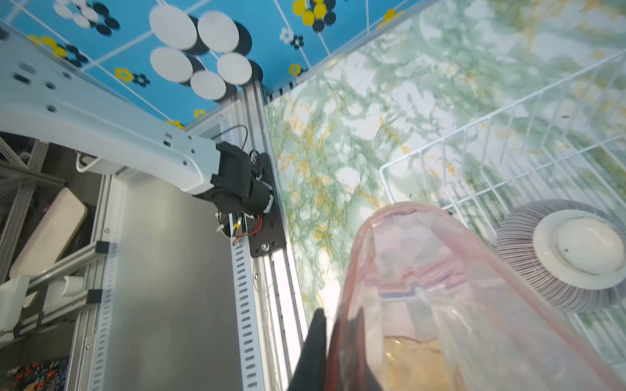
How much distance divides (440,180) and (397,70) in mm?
229

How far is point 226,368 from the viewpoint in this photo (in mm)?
395

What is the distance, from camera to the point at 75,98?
0.728ft

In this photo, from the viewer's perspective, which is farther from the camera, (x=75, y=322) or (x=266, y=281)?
(x=75, y=322)

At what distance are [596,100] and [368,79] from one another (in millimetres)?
339

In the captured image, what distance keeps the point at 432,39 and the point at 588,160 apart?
310 millimetres

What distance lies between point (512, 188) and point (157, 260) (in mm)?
686

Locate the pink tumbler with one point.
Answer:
(444,274)

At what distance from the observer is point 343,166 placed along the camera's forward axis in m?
0.416

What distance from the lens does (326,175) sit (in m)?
0.426

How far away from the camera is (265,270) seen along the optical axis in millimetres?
420

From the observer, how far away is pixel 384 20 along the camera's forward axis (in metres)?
0.526

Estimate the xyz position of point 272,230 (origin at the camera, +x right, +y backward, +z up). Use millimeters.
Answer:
(-71, -429, -61)

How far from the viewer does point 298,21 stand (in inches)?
19.47

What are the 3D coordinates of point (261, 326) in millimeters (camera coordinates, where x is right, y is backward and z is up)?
(-83, -391, -203)

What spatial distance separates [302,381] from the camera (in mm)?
61

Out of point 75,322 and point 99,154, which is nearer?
point 99,154

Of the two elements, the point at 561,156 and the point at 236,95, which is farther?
the point at 236,95
